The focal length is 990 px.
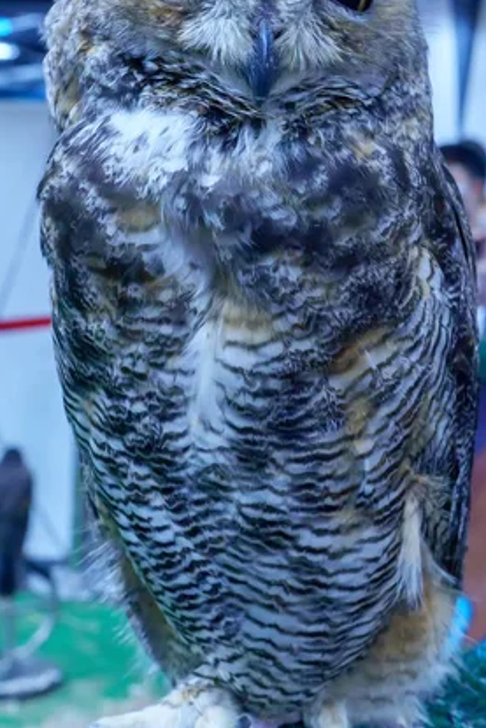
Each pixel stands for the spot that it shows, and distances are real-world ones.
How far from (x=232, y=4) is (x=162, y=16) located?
0.05m

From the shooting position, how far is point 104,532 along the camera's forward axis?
1018 mm

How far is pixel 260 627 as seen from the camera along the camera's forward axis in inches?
35.7

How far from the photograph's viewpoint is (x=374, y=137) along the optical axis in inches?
28.6

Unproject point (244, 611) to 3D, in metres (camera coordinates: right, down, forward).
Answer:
(0.00, 0.22, 0.90)

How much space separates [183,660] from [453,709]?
29cm

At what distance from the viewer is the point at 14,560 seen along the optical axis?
2494mm

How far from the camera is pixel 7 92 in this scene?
2.01 m

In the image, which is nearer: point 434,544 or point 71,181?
point 71,181

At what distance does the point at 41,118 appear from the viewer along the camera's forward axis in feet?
5.94

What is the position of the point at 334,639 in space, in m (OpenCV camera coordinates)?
(0.08, 0.25, 0.91)

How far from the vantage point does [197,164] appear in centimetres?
69

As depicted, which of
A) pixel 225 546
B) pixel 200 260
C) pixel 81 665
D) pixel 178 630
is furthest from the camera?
pixel 81 665

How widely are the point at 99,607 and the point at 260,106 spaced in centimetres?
216

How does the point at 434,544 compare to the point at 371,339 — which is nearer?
the point at 371,339

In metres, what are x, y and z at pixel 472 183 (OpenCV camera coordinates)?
(0.43, -0.34, 1.84)

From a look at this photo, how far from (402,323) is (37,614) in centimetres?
228

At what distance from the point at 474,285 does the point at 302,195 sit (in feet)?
0.93

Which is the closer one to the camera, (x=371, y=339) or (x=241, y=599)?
(x=371, y=339)

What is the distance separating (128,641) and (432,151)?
0.73m

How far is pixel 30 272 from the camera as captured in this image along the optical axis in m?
2.28

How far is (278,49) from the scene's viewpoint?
0.64m

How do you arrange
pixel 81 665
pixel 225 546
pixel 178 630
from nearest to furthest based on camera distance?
pixel 225 546 → pixel 178 630 → pixel 81 665
